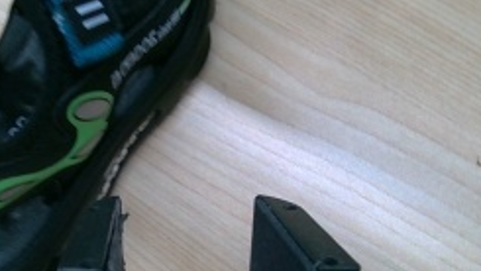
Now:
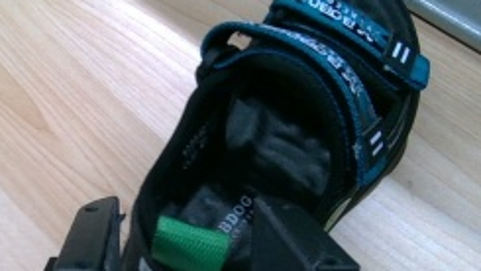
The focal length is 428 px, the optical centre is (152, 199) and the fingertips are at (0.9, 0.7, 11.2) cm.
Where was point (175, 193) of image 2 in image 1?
out of view
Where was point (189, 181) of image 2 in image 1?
out of view
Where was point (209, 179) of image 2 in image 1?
out of view
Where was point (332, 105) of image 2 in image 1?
out of view
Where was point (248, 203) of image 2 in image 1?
[25, 123]
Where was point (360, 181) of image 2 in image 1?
[76, 60]
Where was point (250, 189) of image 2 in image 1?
[27, 108]
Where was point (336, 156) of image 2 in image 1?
[45, 33]
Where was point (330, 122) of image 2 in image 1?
out of view
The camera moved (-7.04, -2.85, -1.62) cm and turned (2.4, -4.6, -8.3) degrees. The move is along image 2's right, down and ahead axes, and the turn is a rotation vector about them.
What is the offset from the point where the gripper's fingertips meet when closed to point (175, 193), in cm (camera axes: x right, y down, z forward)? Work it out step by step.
In image 1: out of view, so can't triangulate
Depth by eye ≈ 16.9 cm
Right of the camera = (x − centre x) × depth ÷ focal length = (175 − 152) × 16.9 ÷ 428 = 0.9 cm
Down from the camera = (y − centre y) × depth ÷ focal length = (193 − 199) × 16.9 ÷ 428 = -0.2 cm
From the fingertips = (right, down, depth) − fingertips = (0.9, -0.2, 16.9) − (0.9, 0.7, 11.2) = (0.0, -0.9, 5.7) cm
Between the fingers? no
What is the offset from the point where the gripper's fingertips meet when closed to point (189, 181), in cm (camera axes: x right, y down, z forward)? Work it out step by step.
In image 1: out of view, so can't triangulate
Depth by eye ≈ 17.3 cm
Right of the camera = (x − centre x) × depth ÷ focal length = (189 − 152) × 17.3 ÷ 428 = 1.5 cm
Down from the camera = (y − centre y) × depth ÷ focal length = (181 − 199) × 17.3 ÷ 428 = -0.7 cm
From the fingertips = (right, down, depth) − fingertips = (1.5, -0.7, 17.3) − (0.9, 0.7, 11.2) = (0.6, -1.4, 6.1) cm
Between the fingers? no
